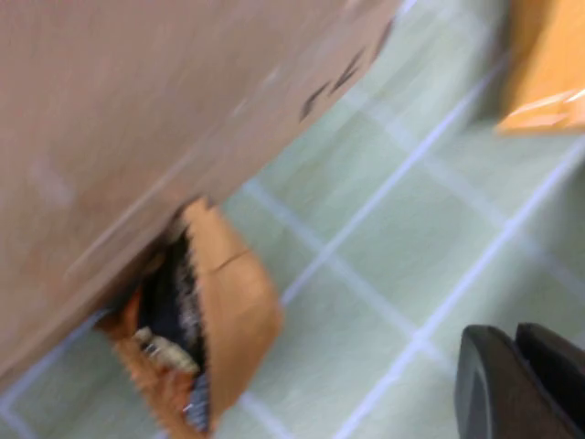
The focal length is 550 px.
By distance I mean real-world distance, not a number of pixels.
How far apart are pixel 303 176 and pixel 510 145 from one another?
0.09 meters

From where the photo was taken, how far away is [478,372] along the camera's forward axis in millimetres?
97

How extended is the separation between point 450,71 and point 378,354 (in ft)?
0.42

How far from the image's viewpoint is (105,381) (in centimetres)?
18.8

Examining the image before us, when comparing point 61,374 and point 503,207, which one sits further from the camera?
point 503,207

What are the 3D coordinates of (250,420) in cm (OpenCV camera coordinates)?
(-1.3, 6.6, 19.0)

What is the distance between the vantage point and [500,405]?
80 millimetres

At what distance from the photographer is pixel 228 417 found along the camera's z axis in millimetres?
190

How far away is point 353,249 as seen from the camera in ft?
0.70

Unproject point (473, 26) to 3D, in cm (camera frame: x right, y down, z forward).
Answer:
(8.3, -9.0, 25.1)

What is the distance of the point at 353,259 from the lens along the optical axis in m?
0.21

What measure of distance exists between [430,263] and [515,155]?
61 millimetres

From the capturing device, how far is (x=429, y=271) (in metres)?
0.21

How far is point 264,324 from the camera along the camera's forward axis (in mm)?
172

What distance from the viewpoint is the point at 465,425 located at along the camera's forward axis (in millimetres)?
107

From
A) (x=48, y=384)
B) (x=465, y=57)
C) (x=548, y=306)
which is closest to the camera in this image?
(x=48, y=384)

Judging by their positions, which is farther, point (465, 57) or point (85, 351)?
point (465, 57)

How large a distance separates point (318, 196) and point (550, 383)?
134mm

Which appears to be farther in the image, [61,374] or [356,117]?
[356,117]

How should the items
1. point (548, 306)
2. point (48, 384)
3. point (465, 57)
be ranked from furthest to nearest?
point (465, 57) → point (548, 306) → point (48, 384)

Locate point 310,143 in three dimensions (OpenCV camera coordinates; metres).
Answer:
(0.009, -0.034, 0.224)

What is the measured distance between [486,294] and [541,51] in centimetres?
10.3

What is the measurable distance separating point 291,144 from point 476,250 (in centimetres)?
8.4
